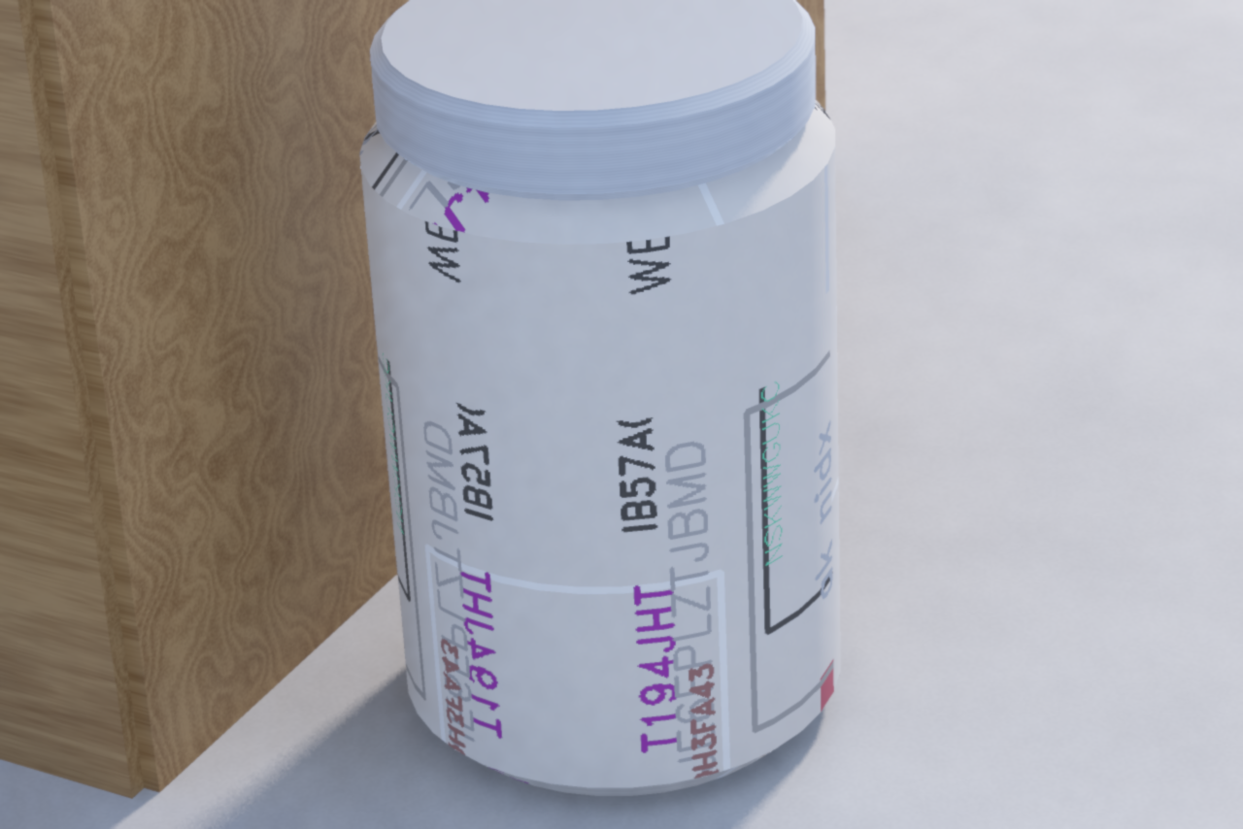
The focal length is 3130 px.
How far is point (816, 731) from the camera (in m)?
0.550
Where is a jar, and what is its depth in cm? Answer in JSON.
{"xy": [608, 381], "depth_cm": 49.0}
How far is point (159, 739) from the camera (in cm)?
53.9
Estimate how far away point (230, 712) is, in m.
0.558
